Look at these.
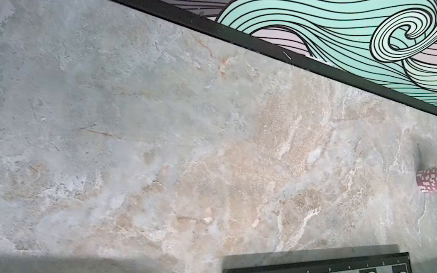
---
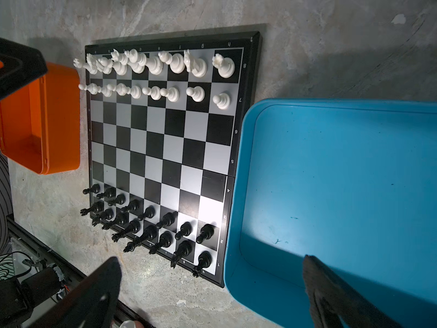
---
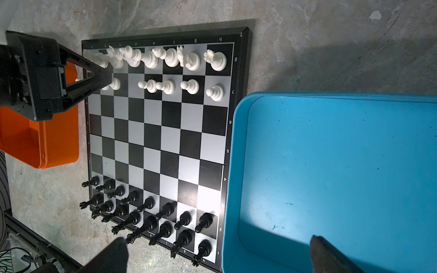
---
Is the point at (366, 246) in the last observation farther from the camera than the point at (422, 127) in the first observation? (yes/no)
No

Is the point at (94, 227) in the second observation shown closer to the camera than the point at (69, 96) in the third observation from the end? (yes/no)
No

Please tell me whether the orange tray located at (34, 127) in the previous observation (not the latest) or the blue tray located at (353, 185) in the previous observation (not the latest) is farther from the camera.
The orange tray

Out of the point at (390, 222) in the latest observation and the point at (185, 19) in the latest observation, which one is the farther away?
The point at (185, 19) in the latest observation

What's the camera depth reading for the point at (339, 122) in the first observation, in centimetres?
Roughly 40.9 centimetres

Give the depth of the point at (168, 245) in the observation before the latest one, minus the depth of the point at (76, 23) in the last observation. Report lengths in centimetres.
-6.8 centimetres

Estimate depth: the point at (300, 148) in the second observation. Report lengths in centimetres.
Roughly 19.4 centimetres

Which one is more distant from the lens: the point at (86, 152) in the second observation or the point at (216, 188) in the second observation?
The point at (86, 152) in the second observation

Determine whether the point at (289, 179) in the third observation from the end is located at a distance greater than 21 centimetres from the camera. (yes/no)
Yes

